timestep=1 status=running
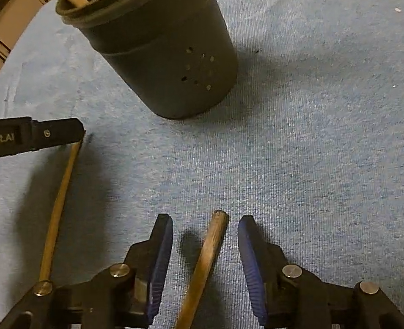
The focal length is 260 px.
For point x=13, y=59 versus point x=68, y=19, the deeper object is point x=13, y=59.
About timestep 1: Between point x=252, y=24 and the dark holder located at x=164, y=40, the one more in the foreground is the dark holder located at x=164, y=40.
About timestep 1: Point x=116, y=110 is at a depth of 7.7 inches.
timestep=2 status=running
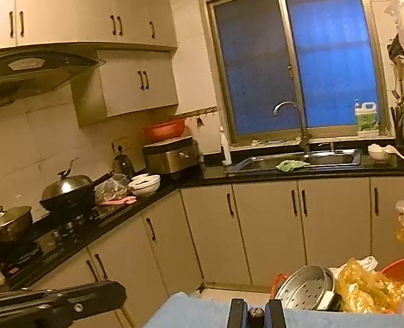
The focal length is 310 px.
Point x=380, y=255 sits 52.3 inches from the camera.
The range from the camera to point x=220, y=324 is 23.4 inches.
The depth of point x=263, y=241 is 65.5 inches.
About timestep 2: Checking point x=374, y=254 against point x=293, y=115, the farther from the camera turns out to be point x=293, y=115.
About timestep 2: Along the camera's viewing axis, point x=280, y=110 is 82.7 inches out.
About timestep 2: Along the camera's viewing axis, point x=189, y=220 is 74.0 inches out.
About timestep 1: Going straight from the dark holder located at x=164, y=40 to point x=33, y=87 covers 10.1 inches.
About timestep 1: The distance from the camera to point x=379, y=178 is 4.5 inches.
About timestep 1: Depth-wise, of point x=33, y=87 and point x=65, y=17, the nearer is point x=65, y=17.
